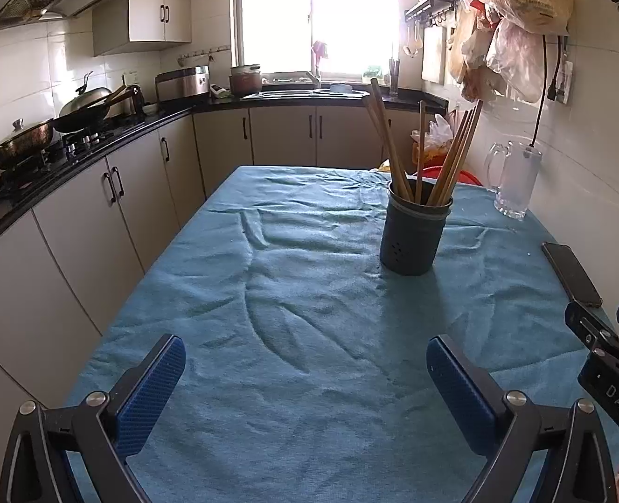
Camera distance of the spot at pixel (x=257, y=88)? (in m) Answer: ~1.69 m.
Answer this for the image: the dark round utensil holder at (x=413, y=234) closer to the camera than the spot at pixel (x=353, y=461)? (yes/no) Answer: No.
i need the depth for the blue tablecloth at (x=300, y=316)
(in m) Answer: ~0.30 m.
From where this photo was taken, how far away is the spot at pixel (x=228, y=89)? (in m) Answer: ~1.79 m.
What's the spatial distance between the dark round utensil holder at (x=413, y=234) and the blue tablecloth at (x=300, y=316)? (in m) Answer: ~0.16 m.
Give the depth of the spot at pixel (x=238, y=163) relative to the camera. (in m) Answer: ~1.63 m.
Is the spot at pixel (x=177, y=42) nearer to the camera than the spot at pixel (x=71, y=212), or the other way round? Answer: The spot at pixel (x=71, y=212).
What's the distance to the spot at pixel (x=324, y=108) from the camera position? (in m) Answer: ~1.39 m.
